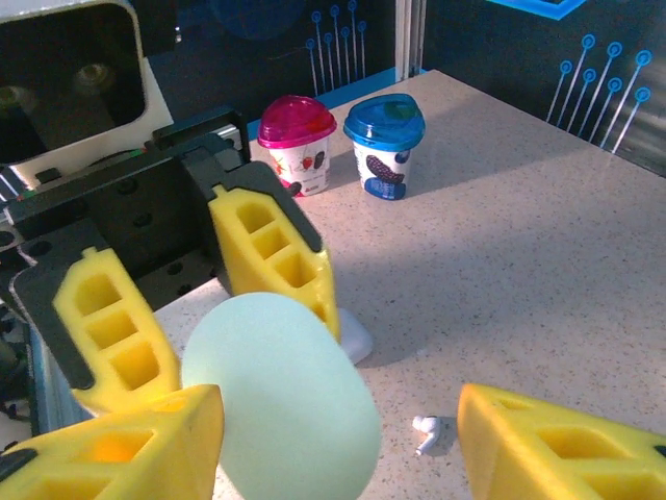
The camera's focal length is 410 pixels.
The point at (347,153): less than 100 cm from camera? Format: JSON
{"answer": true}
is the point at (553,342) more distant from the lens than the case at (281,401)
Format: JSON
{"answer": true}
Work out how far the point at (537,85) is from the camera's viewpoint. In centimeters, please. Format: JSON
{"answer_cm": 62.8}
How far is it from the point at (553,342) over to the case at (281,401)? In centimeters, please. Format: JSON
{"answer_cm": 36.4}
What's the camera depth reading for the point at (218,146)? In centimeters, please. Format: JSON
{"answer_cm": 14.2}
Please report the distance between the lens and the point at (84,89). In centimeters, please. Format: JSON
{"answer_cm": 9.8}
